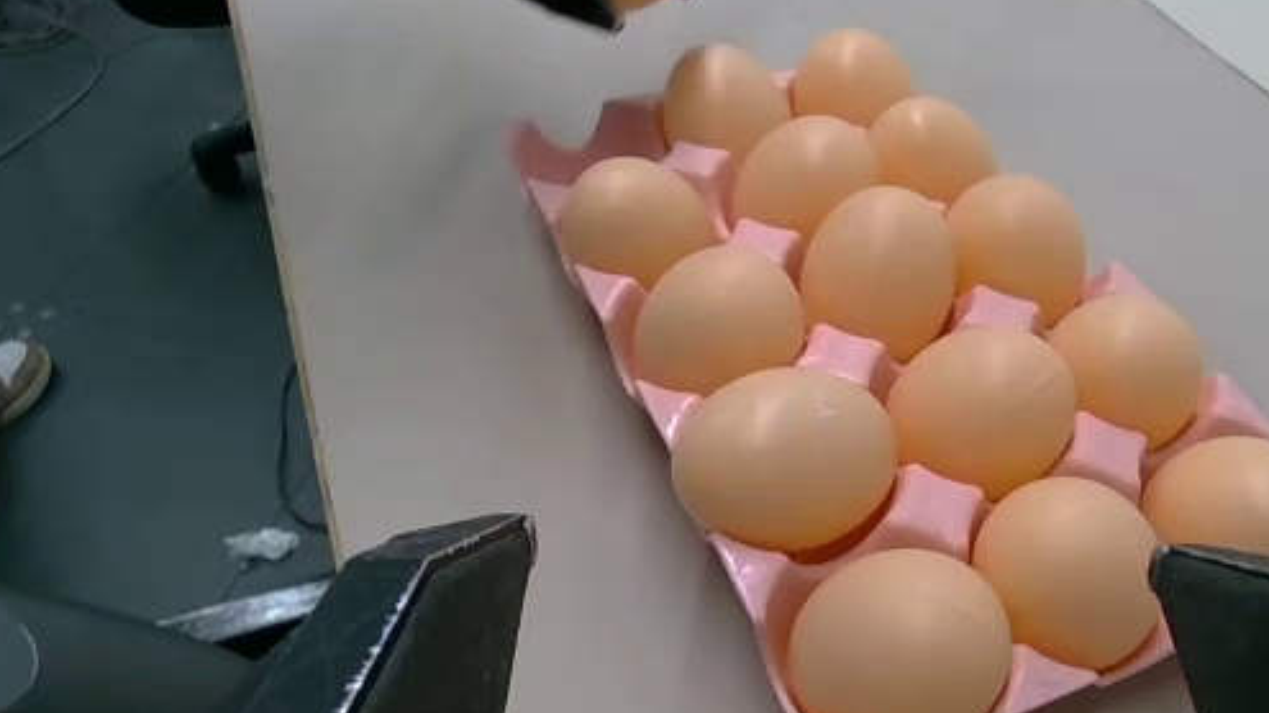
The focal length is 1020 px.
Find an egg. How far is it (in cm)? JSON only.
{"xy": [898, 647], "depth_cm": 18.9}
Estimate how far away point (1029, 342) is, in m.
0.232
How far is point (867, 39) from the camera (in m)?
0.328
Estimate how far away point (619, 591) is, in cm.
24.1
